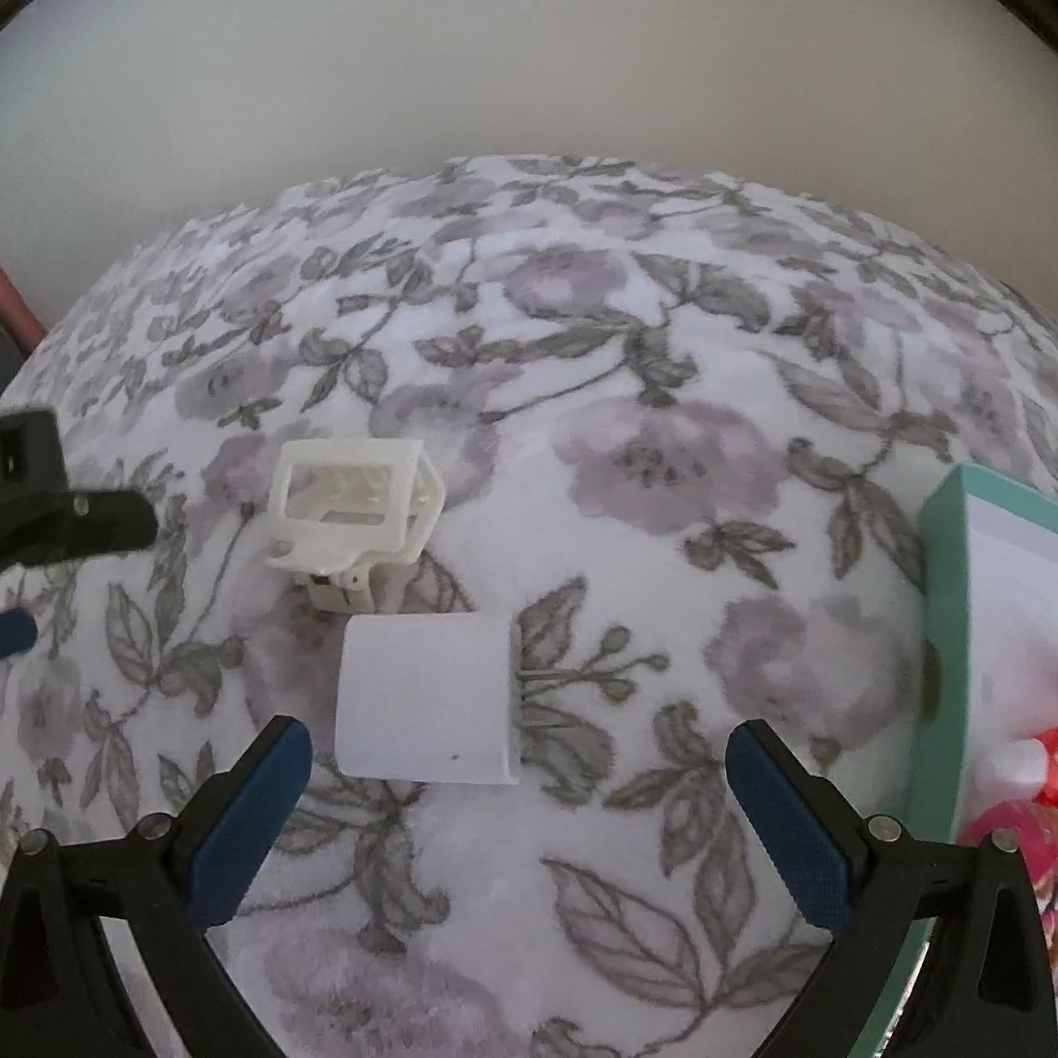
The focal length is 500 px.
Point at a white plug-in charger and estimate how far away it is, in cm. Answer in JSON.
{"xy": [426, 684], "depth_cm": 11.2}
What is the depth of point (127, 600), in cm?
16.9
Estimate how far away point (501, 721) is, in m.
0.106
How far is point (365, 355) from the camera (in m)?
0.200
